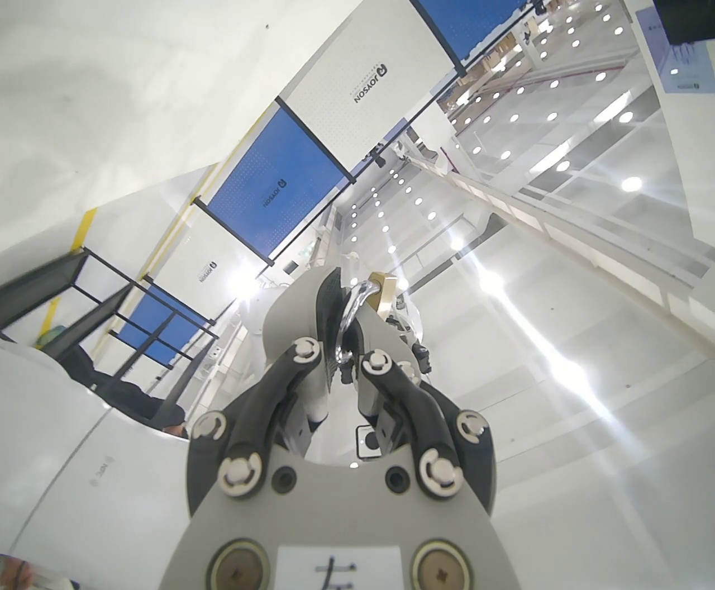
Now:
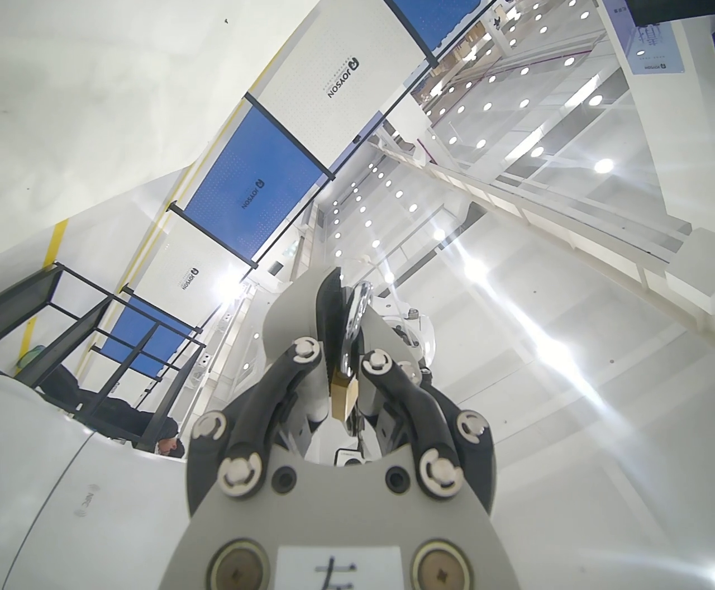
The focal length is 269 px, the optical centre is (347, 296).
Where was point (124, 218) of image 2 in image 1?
[150, 209]
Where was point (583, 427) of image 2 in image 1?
[593, 451]
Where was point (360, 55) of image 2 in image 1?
[389, 62]
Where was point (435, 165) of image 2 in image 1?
[457, 174]
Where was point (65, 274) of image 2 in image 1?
[90, 258]
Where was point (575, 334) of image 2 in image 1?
[591, 355]
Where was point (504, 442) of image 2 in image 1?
[509, 460]
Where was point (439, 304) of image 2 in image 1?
[452, 314]
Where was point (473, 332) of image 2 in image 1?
[486, 345]
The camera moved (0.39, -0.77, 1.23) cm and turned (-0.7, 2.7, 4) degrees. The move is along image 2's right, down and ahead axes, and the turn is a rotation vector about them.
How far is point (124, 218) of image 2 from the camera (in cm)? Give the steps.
Same point in image 1: (150, 209)
Lens distortion: too large to triangulate
Estimated depth ≈ 244.6 cm
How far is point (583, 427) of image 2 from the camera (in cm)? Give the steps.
Same point in image 1: (593, 451)
Lens distortion: too large to triangulate
Estimated depth ≈ 564.9 cm
